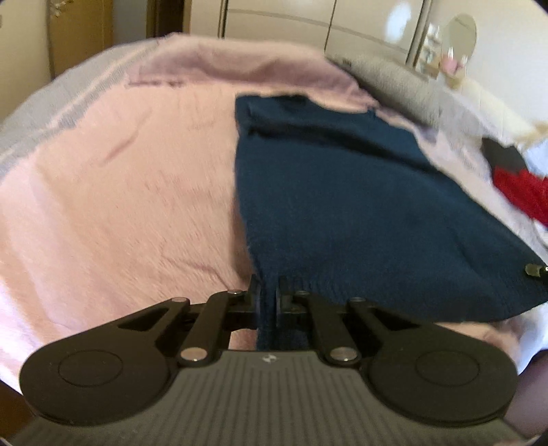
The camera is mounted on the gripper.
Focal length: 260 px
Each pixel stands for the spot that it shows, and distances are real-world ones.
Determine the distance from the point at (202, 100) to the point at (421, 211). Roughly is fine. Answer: 509 millimeters
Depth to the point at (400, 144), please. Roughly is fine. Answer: 508 millimeters
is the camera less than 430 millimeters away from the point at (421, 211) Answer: yes
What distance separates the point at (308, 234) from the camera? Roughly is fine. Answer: 252 millimeters
